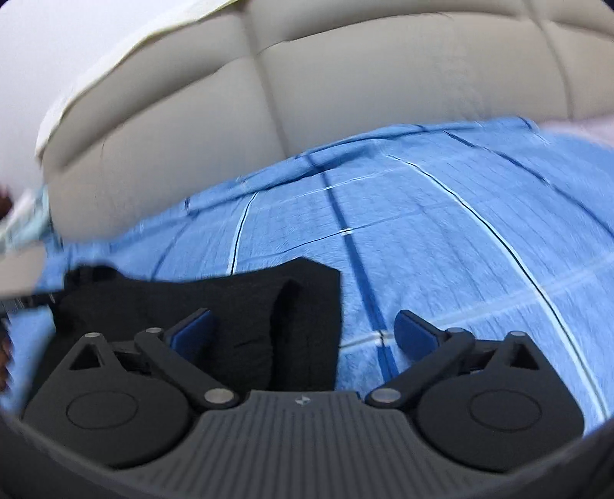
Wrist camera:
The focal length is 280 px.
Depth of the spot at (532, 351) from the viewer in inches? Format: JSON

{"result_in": 2.5}

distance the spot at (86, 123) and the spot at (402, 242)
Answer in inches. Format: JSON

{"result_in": 28.2}

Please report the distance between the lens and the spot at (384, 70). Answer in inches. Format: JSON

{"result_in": 16.7}

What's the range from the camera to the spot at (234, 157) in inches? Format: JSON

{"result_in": 19.3}

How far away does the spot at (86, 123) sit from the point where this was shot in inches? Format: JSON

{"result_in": 19.3}

